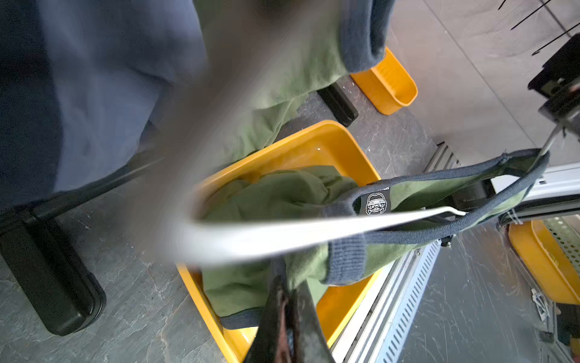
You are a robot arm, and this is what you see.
Could you tell me how far apart the point at [499, 127] and the point at [310, 40] really are?
A) 3.593 m B) 0.789 m C) 1.684 m
B)
Which is nearer to the camera, would you say: the point at [416, 272] or the point at [328, 21]?
A) the point at [416, 272] B) the point at [328, 21]
B)
quick check: the point at [60, 262] or the point at [499, 127] closer to cam?
A) the point at [60, 262] B) the point at [499, 127]
A)
the depth at the point at [310, 40]?
A) 0.022 m B) 0.072 m C) 0.040 m D) 0.130 m
D)
Can you tell if the point at [507, 75] is more than 0.3 m away from the camera?
A) No B) Yes
B)
the depth at the point at [530, 232]?
A) 1.254 m B) 0.624 m
B)
